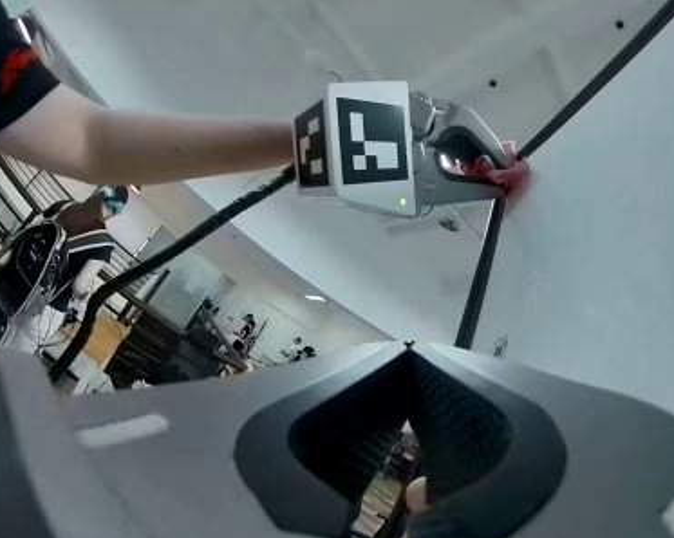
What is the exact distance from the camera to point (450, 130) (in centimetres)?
19.5

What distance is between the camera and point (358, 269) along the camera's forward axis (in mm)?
3833

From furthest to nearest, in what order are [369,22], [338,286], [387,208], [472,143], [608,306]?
[338,286]
[369,22]
[472,143]
[387,208]
[608,306]

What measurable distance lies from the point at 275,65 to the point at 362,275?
2.833 m

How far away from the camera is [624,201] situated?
87 millimetres

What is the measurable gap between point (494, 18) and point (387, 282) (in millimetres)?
3520

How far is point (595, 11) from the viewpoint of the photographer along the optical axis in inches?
28.22

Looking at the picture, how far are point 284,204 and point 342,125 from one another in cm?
329.1

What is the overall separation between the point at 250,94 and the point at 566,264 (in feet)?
11.790

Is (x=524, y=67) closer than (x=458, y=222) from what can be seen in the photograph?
Yes

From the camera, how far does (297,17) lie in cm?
194.3

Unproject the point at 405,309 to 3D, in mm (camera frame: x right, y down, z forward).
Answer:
(1054, 662, 4244)

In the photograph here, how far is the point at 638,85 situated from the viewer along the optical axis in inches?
3.08

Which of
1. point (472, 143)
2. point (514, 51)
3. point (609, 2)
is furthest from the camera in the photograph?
point (514, 51)

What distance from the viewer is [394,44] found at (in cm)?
179.2

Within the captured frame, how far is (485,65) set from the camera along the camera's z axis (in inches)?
60.50

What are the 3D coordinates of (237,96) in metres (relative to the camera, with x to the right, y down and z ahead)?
(-1.305, -1.987, 2.903)

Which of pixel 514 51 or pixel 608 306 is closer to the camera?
pixel 608 306

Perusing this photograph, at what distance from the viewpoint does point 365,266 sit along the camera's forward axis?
3.898m

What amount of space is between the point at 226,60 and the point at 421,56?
7.334ft

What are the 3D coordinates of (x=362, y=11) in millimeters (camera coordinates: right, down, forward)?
(82, -2124, 1665)

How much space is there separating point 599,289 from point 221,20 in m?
3.609

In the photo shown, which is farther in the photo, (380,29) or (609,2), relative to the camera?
(380,29)
